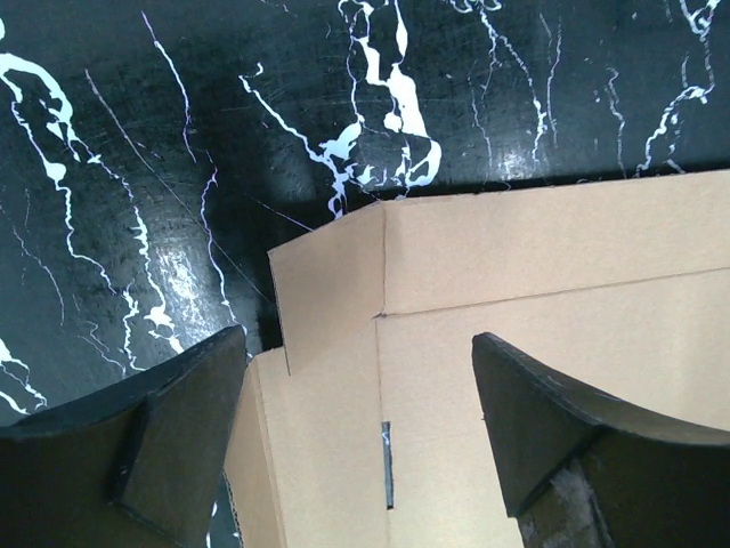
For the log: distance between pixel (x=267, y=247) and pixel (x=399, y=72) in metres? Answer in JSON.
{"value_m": 0.093}
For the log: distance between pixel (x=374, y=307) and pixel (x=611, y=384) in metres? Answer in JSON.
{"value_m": 0.155}
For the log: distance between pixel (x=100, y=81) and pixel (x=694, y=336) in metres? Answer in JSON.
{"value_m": 0.323}
